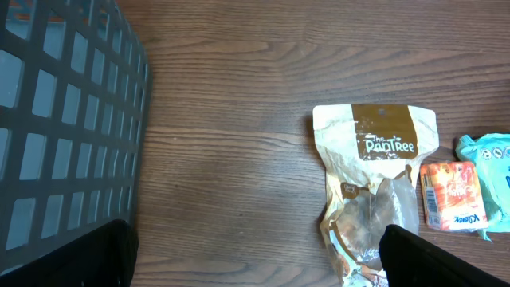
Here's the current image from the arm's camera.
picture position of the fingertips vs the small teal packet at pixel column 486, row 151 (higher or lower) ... lower
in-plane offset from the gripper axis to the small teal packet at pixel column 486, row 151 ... right 27.0 cm and down 6.7 cm
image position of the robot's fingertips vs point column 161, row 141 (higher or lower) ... lower
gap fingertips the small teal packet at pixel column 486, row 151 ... 34.0 cm
